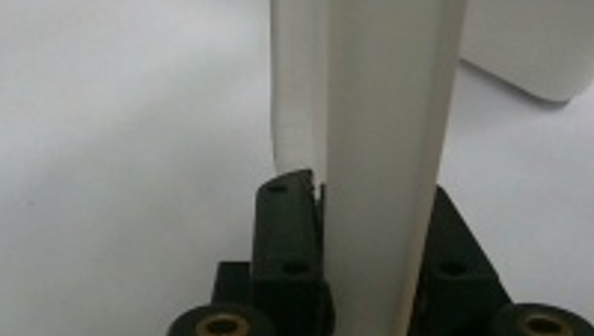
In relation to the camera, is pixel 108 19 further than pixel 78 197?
Yes

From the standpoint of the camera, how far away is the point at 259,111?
27.7 cm

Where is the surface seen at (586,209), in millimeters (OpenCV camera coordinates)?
(119, 17, 266)

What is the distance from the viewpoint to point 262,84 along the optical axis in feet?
0.950

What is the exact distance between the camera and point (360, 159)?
69 millimetres

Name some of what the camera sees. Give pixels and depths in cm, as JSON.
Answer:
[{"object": "case", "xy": [369, 147], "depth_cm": 6.8}]

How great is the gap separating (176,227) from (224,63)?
0.095 metres

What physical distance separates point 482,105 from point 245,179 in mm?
123

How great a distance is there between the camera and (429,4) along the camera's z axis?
0.059 metres

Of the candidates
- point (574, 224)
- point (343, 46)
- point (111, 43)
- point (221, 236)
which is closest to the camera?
point (343, 46)

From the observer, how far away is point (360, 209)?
7.3cm

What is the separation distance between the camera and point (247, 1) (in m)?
0.332

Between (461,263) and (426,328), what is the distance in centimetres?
1.1

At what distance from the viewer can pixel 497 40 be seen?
0.298m

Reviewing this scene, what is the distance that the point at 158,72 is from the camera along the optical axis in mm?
284

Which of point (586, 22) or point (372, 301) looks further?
point (586, 22)

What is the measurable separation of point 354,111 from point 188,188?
182 millimetres

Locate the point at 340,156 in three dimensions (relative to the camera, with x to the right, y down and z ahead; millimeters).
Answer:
(5, -1, 69)
